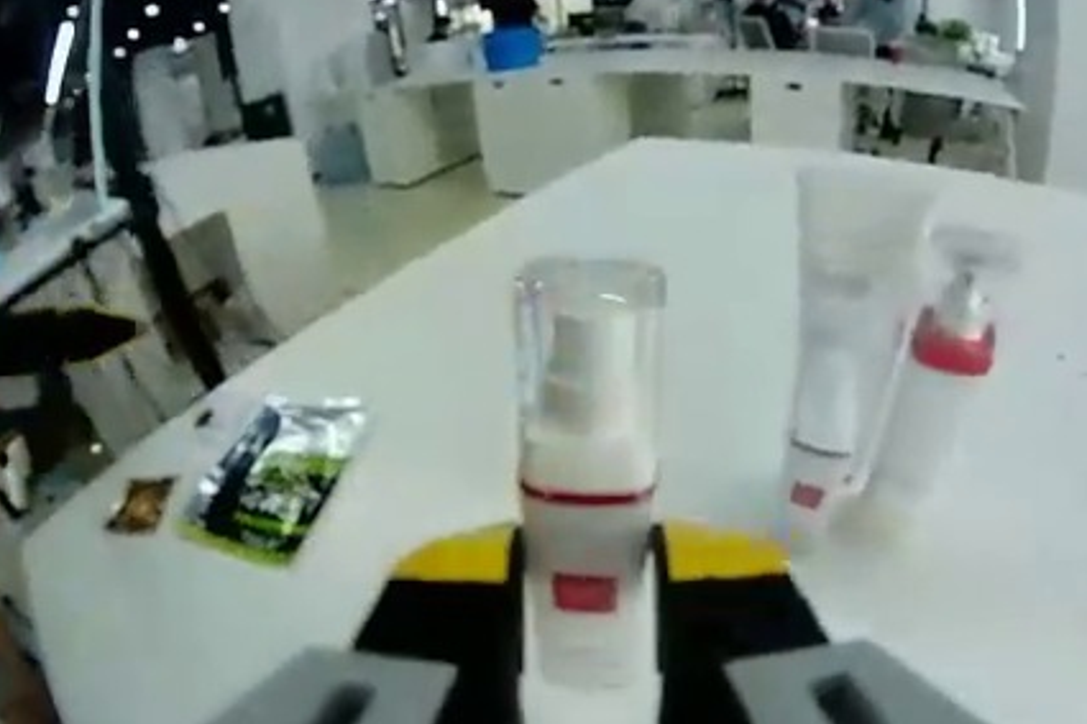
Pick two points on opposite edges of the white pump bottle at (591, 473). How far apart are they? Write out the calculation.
Physical size: about 2.8 cm
Edge pixels: (517, 473), (656, 473)
Size in pixels = 656 - 517 = 139 px
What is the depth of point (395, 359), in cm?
44.1
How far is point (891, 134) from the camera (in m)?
2.72
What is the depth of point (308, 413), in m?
0.37
